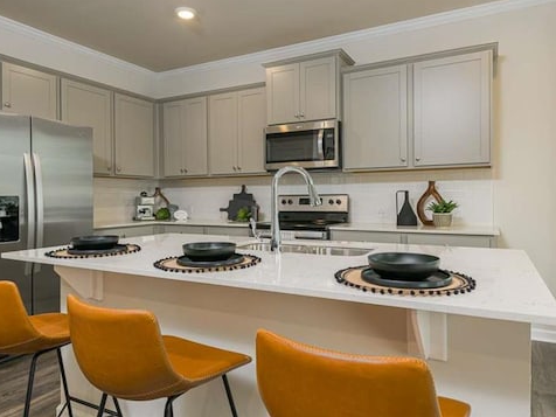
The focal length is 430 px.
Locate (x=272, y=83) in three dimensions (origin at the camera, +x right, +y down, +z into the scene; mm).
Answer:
(-54, -1169, 4021)

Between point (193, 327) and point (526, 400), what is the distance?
1.18 meters

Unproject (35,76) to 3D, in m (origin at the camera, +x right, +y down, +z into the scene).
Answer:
(-2.09, -1.14, 3.56)

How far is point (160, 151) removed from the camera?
4875 millimetres

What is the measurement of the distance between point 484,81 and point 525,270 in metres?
2.35

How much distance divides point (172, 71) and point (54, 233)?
2721mm

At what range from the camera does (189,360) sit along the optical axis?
56.4 inches

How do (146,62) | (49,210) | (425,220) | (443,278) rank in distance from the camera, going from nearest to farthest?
(443,278), (49,210), (425,220), (146,62)

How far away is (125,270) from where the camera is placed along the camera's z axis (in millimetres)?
1475

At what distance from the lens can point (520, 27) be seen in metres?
3.55

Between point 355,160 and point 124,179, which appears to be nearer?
point 355,160

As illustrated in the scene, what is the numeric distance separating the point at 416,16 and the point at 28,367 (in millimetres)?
4059

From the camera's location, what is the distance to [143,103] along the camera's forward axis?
15.4ft

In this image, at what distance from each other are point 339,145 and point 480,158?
3.61 feet

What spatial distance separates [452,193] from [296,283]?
115 inches

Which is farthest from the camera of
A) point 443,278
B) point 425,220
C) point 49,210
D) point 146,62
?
point 146,62

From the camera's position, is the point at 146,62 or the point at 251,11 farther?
the point at 146,62

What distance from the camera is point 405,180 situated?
3919 mm

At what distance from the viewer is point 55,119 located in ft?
12.3

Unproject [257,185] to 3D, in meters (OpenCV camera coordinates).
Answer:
(-0.23, -0.25, 4.66)

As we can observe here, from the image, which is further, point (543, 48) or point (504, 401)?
point (543, 48)

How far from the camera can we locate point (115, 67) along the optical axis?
4.66m

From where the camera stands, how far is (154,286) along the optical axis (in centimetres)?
189
